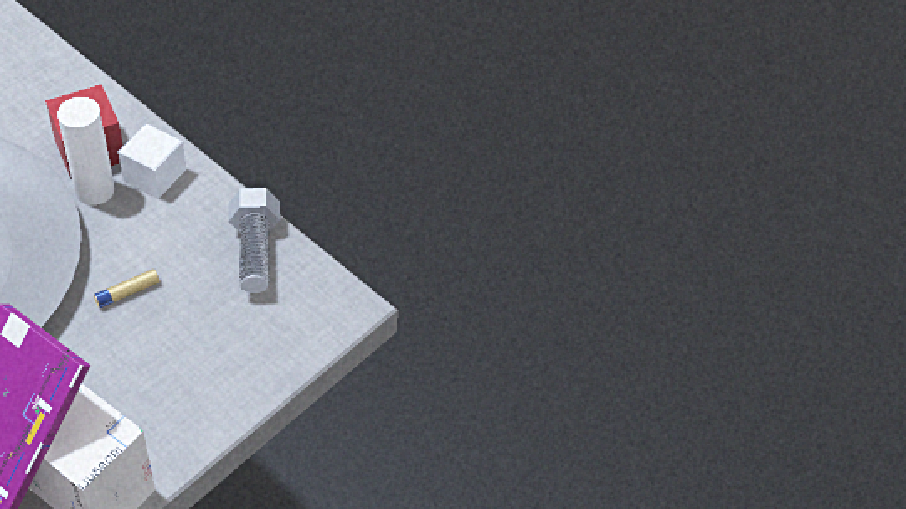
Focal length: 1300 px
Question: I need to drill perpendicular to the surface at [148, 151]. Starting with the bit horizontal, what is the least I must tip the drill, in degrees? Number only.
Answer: 90

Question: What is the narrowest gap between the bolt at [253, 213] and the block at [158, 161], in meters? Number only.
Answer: 0.05

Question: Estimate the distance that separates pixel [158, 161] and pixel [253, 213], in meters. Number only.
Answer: 0.08

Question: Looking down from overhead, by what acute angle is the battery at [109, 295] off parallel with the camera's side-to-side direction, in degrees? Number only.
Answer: 33

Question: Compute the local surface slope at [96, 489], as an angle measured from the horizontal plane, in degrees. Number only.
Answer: 89

